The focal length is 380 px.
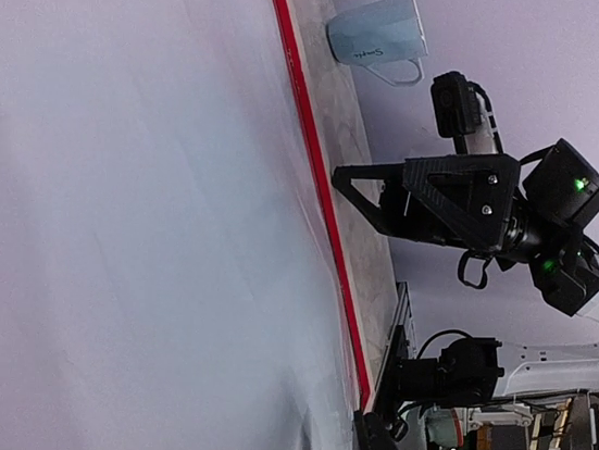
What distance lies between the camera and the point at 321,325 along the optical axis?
299 mm

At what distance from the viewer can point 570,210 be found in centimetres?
28.5

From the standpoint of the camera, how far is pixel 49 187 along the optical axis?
108 millimetres

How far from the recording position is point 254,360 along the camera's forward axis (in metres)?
0.207

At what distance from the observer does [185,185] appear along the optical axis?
0.173 m

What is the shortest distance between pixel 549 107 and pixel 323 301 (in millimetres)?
486

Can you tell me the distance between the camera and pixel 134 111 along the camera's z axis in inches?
5.74

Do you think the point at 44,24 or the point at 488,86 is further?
the point at 488,86

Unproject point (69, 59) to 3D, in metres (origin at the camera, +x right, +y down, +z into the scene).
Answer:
(-0.085, -0.061, 0.115)

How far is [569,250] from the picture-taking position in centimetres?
29.3

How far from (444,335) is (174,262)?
0.647m

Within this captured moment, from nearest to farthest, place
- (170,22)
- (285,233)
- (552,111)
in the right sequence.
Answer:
1. (170,22)
2. (285,233)
3. (552,111)

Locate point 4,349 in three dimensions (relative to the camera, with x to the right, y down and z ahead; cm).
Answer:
(-8.6, 3.5, 8.5)

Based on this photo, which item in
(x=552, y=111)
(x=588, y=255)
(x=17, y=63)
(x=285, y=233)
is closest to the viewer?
(x=17, y=63)

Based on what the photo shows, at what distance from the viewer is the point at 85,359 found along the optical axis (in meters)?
0.110

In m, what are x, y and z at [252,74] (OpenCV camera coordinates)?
(-0.032, -0.101, 0.243)

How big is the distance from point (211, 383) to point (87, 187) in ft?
0.347

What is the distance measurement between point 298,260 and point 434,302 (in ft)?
1.610

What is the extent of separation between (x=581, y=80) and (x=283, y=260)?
1.823 feet

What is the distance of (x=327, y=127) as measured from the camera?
385mm

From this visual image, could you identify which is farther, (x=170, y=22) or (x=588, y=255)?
(x=588, y=255)

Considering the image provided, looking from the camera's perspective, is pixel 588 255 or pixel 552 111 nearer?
pixel 588 255
